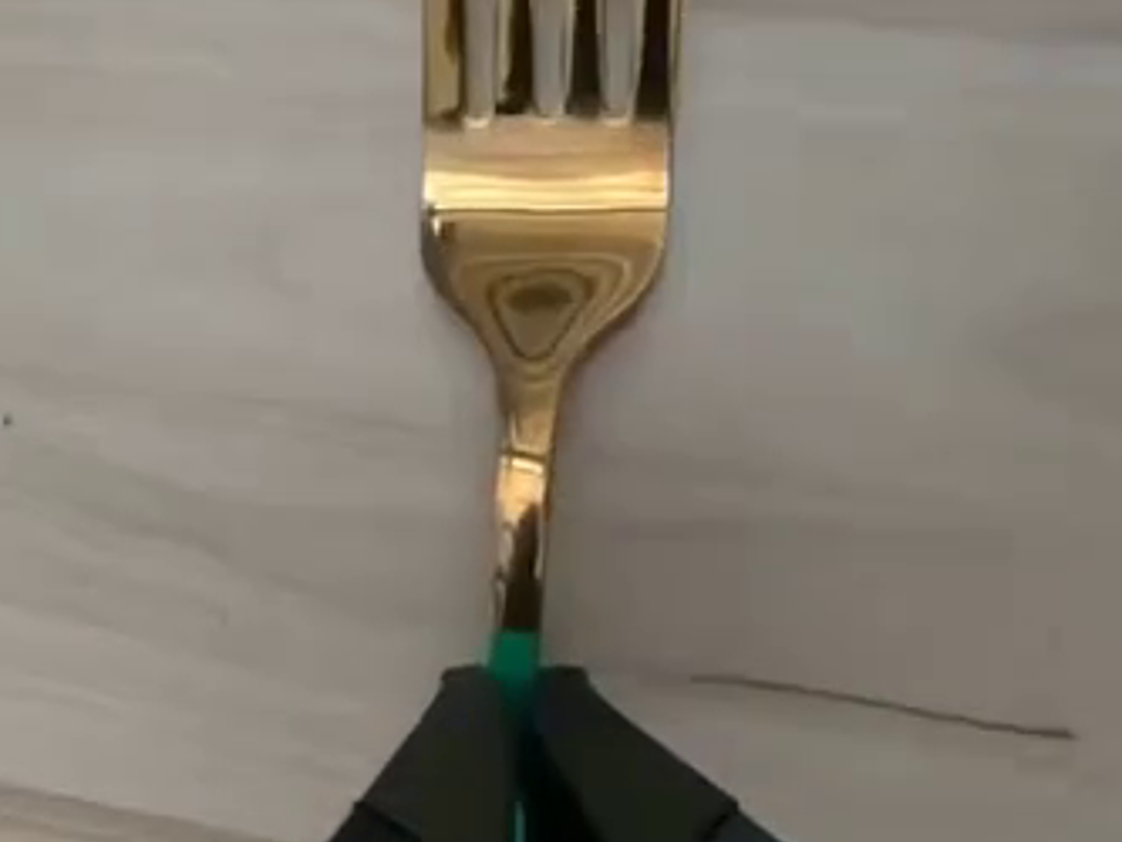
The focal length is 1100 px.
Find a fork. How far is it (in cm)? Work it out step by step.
Location: (544, 176)
Edge pixels: (435, 287), (644, 290)
Size in pixels = sqrt((644 - 435)**2 + (290 - 287)**2) = 209 px
True size ~ 2.1 cm
Distance from the camera = focal length * true size / size in pixels = 1100 * 2.1 / 209 = 11.1 cm
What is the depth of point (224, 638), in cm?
12.0
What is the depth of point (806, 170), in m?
0.108
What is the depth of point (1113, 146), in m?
0.103
